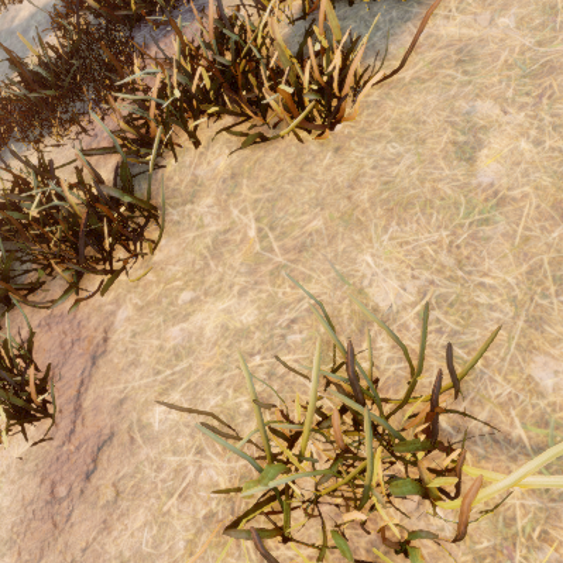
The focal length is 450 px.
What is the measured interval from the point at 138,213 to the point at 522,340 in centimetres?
453

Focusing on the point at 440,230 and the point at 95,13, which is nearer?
the point at 440,230

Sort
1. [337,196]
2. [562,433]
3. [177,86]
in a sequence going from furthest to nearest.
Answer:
1. [177,86]
2. [337,196]
3. [562,433]

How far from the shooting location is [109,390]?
454cm

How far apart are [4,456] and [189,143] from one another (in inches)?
176

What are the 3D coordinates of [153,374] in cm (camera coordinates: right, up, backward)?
(-134, -98, -449)

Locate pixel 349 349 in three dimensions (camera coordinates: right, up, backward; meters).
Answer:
(0.40, -0.43, -2.81)

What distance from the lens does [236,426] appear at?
153 inches

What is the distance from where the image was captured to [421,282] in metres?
4.14

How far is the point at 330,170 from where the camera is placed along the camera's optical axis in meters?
5.15

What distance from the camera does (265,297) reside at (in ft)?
15.0

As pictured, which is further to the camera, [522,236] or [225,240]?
[225,240]

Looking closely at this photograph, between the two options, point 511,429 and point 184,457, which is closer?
point 511,429

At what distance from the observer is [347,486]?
3365mm

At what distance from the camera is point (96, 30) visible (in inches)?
334

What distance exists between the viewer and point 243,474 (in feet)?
11.9

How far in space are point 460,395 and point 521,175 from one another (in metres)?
2.11

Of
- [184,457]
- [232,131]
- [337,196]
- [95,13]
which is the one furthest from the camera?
[95,13]

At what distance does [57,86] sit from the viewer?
313 inches

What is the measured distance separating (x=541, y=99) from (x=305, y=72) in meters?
2.25

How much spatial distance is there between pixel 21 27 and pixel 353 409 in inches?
457

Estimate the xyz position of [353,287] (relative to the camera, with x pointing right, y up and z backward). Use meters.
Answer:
(0.64, -0.08, -4.33)

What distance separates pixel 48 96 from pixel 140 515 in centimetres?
692
